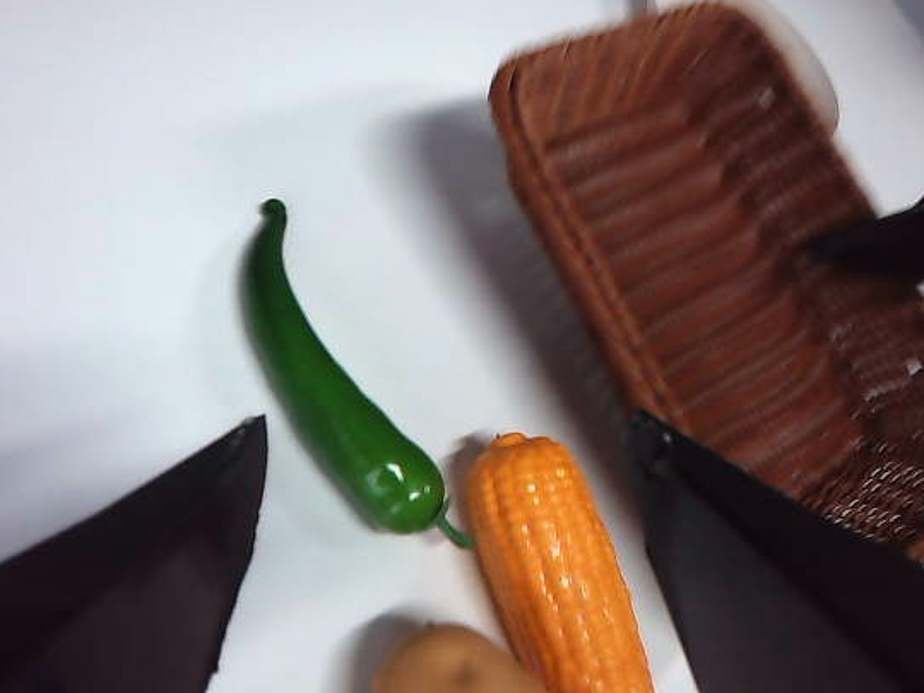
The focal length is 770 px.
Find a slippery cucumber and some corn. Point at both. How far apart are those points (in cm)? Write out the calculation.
Slippery cucumber: at (327, 384), depth ≈ 31.5 cm
Corn: at (555, 563), depth ≈ 29.8 cm
Difference across the image ≈ 11.2 cm
Depth difference = 31.5 - 29.8 = 1.7 cm
Total distance = sqrt(difference across the image^2 + depth difference^2) = sqrt(11.2^2 + 1.7^2) = 11.3 cm
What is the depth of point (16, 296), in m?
0.304
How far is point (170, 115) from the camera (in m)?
0.378
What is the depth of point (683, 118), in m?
0.470
